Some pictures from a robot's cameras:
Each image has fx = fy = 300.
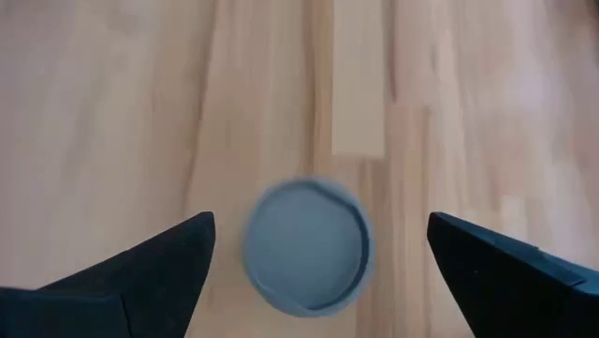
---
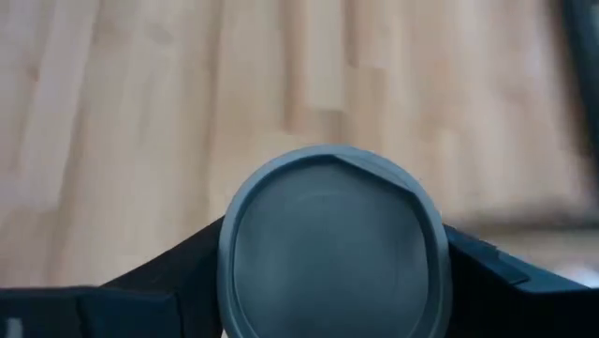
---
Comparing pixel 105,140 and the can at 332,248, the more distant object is pixel 105,140.
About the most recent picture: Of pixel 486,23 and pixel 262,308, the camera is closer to pixel 262,308.
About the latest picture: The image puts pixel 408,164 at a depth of 30 centimeters.
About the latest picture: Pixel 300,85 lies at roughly 32 centimeters from the camera.
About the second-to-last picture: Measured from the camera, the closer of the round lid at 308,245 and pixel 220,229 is the round lid at 308,245.
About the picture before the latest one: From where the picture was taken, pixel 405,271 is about 21 centimeters away.
